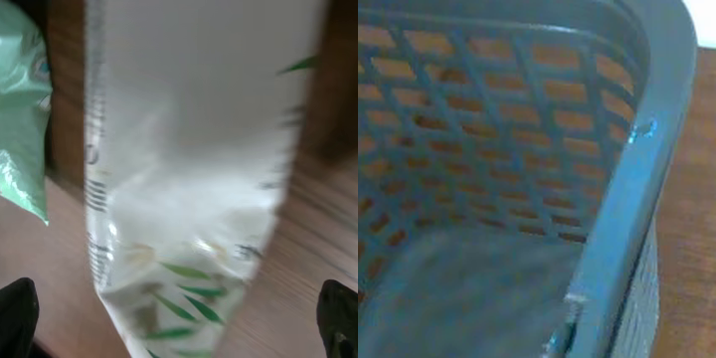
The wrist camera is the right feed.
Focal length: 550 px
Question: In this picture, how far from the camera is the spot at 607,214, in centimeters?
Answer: 17.1 centimeters

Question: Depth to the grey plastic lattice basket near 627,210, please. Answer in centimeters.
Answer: 17.0 centimeters

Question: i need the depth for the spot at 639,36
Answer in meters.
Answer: 0.219 meters

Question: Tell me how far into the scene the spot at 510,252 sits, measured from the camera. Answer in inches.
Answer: 18.1 inches

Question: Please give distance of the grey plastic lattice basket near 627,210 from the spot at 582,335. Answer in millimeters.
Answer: 41 millimeters

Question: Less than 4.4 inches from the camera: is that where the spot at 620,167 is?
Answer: nope

